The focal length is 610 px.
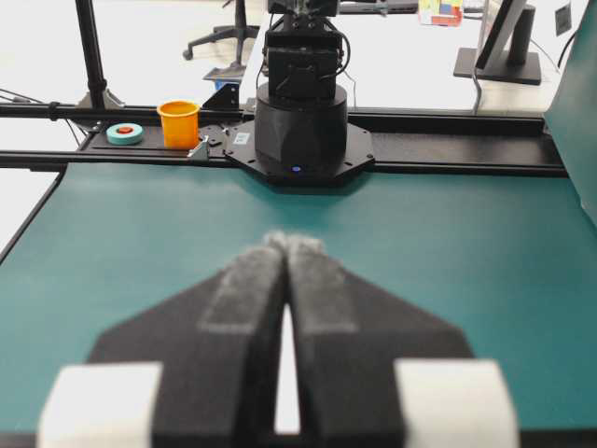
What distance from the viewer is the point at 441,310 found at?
1.920 feet

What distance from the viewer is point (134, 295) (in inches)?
23.15

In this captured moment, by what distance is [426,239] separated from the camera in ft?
2.266

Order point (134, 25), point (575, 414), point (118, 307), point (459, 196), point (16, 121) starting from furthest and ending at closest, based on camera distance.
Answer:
point (134, 25), point (16, 121), point (459, 196), point (118, 307), point (575, 414)

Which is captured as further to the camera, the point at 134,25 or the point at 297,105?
the point at 134,25

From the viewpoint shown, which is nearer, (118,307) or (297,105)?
(118,307)

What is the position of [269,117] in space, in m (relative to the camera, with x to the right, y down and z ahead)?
(-0.032, -0.143, 0.753)

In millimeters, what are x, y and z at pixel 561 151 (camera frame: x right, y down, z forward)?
(362, -110, 823)

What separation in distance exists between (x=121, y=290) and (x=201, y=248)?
0.103 m

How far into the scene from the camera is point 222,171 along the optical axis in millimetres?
816

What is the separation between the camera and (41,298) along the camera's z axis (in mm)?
580

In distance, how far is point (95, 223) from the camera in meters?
0.696

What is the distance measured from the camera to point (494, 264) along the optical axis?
65.3cm

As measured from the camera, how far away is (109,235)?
26.61 inches

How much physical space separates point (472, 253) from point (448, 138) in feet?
1.029

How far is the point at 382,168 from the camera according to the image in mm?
827

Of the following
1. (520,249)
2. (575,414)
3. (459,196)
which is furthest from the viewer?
(459,196)

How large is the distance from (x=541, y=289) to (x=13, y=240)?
560 mm

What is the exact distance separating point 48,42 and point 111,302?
2.951 meters

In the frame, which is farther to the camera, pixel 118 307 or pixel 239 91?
pixel 239 91

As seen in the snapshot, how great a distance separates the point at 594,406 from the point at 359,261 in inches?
10.22

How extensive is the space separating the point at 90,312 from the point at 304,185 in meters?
0.324

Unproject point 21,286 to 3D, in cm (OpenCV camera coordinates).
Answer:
(-26.7, 5.2, 59.4)
